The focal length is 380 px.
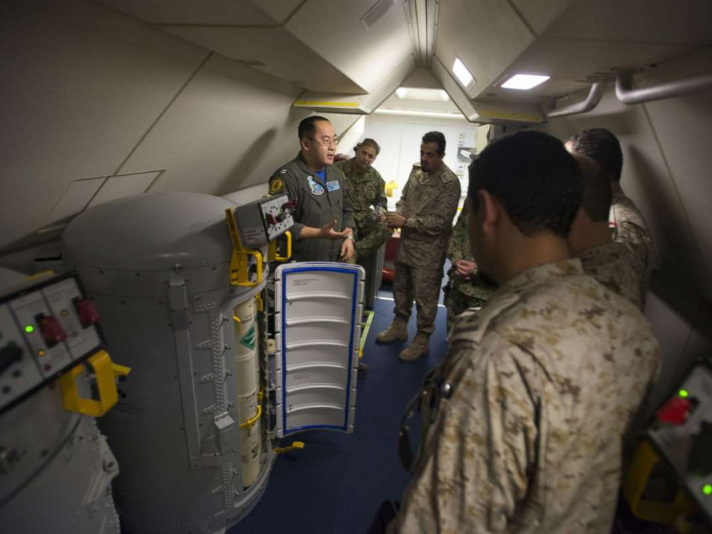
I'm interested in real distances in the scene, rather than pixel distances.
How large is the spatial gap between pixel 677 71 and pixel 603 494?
62.7 inches

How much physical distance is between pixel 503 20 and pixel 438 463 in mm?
1721

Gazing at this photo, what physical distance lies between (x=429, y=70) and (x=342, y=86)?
224 cm

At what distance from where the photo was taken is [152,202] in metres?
1.67

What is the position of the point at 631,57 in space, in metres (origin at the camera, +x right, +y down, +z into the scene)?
(1.09, -0.83, 1.49)

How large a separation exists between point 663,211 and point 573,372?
6.09 feet

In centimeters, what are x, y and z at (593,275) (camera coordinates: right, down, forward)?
(86, 3, 136)

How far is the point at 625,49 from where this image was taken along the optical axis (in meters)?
1.39

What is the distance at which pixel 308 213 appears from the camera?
2.73m

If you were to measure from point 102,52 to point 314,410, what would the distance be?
221 centimetres

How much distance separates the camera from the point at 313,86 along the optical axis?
3206mm

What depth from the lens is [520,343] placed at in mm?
815

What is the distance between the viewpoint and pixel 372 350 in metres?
3.85

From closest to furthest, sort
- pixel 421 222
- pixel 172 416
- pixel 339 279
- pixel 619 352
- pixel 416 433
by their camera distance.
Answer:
pixel 619 352 < pixel 172 416 < pixel 339 279 < pixel 416 433 < pixel 421 222

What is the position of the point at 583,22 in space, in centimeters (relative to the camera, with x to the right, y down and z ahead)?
(70, -75, 115)

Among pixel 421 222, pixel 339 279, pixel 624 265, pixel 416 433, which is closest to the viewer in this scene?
pixel 624 265

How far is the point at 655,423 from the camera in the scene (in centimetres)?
77

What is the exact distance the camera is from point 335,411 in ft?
8.46

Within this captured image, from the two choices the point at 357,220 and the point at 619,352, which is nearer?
the point at 619,352

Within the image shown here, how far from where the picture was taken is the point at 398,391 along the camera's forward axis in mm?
3256

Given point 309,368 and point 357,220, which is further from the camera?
point 357,220

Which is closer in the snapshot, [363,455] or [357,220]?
[363,455]

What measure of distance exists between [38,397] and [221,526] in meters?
1.53
